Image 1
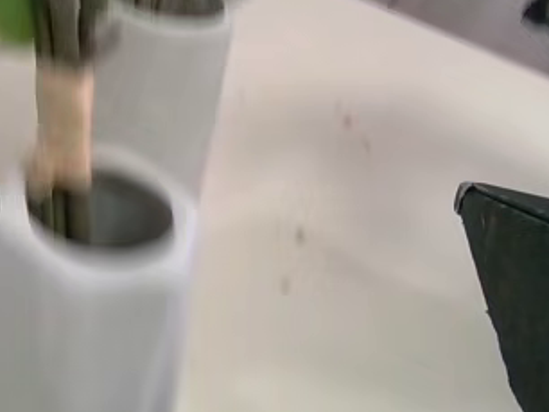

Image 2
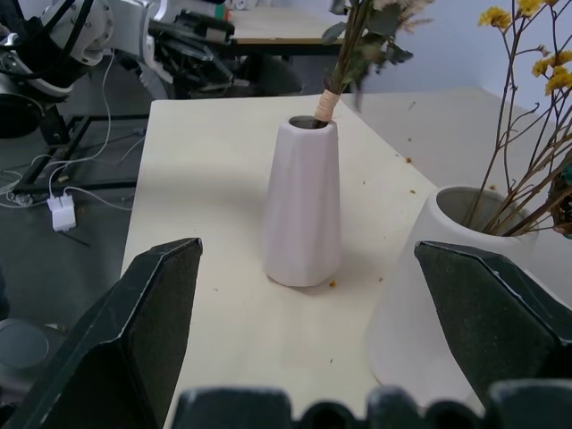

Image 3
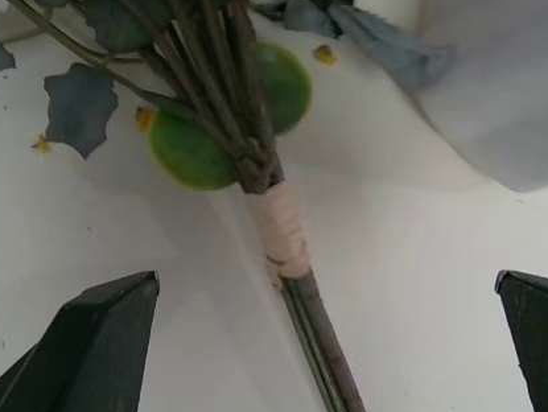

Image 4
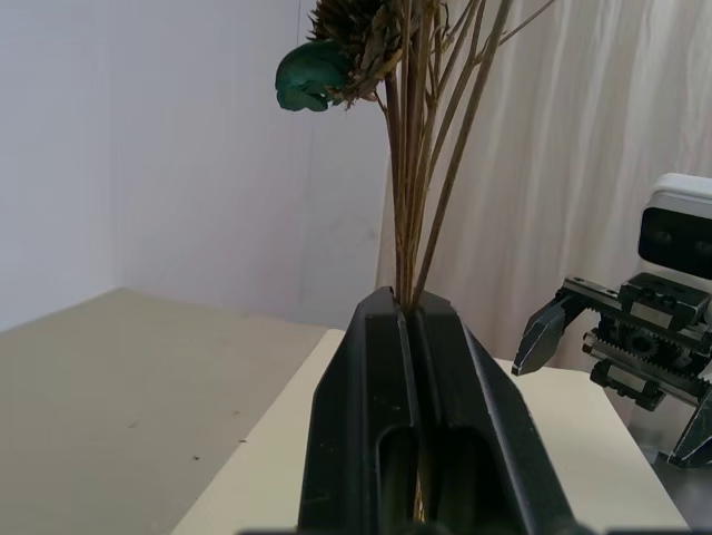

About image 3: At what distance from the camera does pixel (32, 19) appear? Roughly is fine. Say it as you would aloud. fourteen centimetres
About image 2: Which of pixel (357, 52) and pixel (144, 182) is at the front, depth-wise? pixel (357, 52)
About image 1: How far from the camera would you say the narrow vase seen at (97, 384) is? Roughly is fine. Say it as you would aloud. fifteen centimetres
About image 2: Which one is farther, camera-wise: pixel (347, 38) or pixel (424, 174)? pixel (424, 174)
